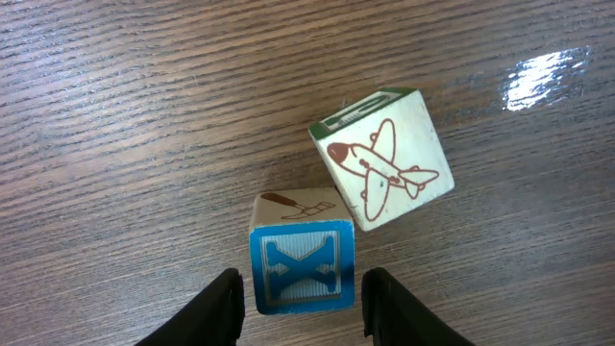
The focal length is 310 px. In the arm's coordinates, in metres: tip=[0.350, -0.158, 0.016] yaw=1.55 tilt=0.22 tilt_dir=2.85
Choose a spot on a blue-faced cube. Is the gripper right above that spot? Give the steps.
Blue-faced cube: at (302, 229)
Where the gripper would land: (306, 284)
Error right in the image ≈ -0.001 m
Error up in the image ≈ 0.019 m
Image right, in the arm's axes = (cos(yaw), sin(yaw)) = (cos(1.55), sin(1.55)) = (0.021, 1.000)
Image up, in the arm's axes = (-sin(yaw), cos(yaw)) = (-1.000, 0.021)
Move = error right · image right + error up · image up = -0.001 · (0.021, 1.000) + 0.019 · (-1.000, 0.021) = (-0.019, -0.001) m
Goal = tip + move = (0.350, -0.158) + (-0.019, -0.001) = (0.331, -0.159) m
Distance to move = √((-0.019)² + (-0.001)²) = 0.019 m
Lined up (within 0.02 m)? 0.019 < 0.02, so yes
